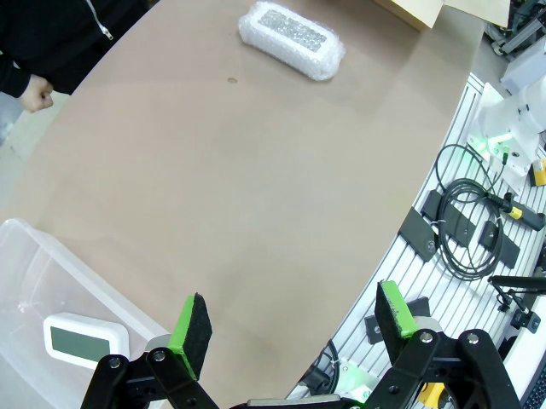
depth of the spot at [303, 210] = 46cm
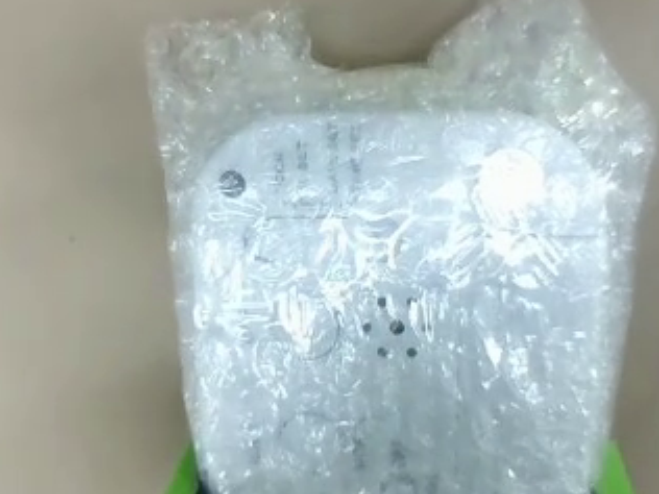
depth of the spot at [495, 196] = 11cm
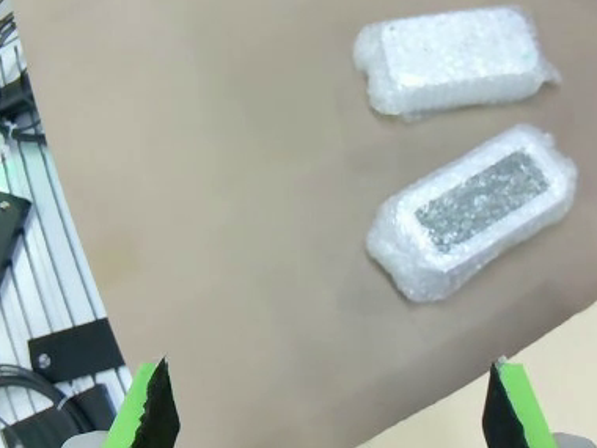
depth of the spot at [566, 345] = 32cm
